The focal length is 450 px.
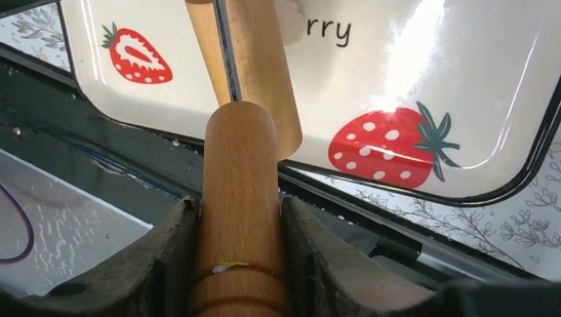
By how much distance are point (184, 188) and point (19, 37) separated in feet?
0.68

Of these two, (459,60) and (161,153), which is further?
(161,153)

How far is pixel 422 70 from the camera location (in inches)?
11.11

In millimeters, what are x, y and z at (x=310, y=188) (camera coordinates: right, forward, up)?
(23, 369, -24)

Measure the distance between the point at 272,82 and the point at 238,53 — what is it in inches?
0.94

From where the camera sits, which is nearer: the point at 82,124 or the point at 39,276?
the point at 82,124

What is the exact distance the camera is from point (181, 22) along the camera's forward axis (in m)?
0.32

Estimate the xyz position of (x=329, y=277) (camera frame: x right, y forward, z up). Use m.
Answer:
(0.009, 0.082, -0.022)

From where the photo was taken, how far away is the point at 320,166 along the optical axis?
13.36 inches

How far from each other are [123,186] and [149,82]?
5.26 inches

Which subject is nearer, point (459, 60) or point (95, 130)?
point (459, 60)

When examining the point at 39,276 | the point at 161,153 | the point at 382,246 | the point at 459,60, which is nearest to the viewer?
the point at 459,60

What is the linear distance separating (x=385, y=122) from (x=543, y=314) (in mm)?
283

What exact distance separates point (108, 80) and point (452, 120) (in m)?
0.28

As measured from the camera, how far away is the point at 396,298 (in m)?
0.07

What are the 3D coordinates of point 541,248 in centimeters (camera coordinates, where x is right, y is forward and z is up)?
(18.1, 32.5, -6.3)

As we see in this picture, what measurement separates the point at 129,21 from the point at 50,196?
0.906ft

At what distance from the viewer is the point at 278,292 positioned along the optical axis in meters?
0.12

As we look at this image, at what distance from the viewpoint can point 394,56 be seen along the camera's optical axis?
28.4 cm

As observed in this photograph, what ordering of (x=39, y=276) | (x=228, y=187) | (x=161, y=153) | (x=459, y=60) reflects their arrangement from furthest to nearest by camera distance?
1. (x=39, y=276)
2. (x=161, y=153)
3. (x=459, y=60)
4. (x=228, y=187)

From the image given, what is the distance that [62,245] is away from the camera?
55.6 cm

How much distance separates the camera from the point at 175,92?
0.36m

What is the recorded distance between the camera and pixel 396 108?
0.30 metres
